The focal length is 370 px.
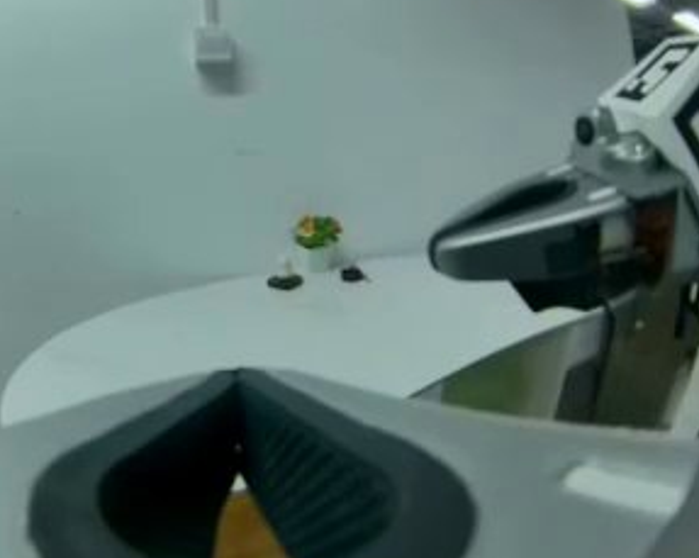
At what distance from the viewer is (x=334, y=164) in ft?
2.971

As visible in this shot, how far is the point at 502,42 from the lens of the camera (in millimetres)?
1049

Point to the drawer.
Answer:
[254, 544]

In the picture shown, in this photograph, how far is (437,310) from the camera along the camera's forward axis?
727 mm

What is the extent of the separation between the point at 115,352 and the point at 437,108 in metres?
0.988

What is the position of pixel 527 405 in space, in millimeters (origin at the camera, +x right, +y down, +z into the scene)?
(387, 275, 824)

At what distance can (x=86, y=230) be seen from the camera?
683mm

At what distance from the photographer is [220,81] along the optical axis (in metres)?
0.720

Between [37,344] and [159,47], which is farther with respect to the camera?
[37,344]

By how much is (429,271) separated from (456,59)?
0.611 m

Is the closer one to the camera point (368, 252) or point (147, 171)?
point (147, 171)

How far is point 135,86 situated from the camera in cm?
63.5

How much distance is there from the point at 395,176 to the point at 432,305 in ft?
1.323

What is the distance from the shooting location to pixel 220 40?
0.663m

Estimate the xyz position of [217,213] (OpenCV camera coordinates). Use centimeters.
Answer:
(-30.1, -14.9, 81.1)

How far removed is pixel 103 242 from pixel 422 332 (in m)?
0.692

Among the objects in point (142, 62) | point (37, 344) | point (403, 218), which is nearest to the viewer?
point (142, 62)

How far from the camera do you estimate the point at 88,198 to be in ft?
2.179
